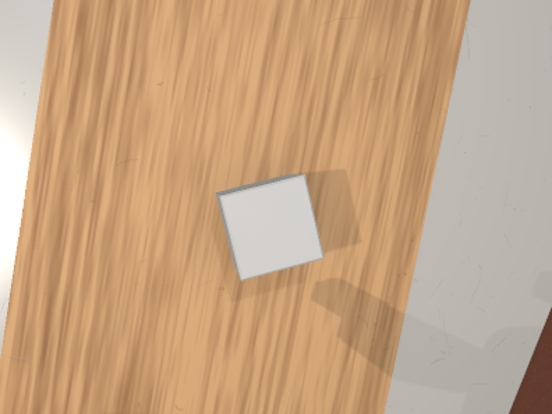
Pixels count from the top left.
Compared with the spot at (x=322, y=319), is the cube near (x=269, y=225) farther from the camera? no
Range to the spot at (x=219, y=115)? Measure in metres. approximately 0.260 m
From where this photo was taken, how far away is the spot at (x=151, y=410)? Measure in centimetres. approximately 26.4 cm
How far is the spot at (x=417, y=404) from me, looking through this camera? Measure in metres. approximately 0.294 m
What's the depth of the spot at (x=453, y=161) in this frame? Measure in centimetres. approximately 28.6 cm
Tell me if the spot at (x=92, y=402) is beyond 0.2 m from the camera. yes
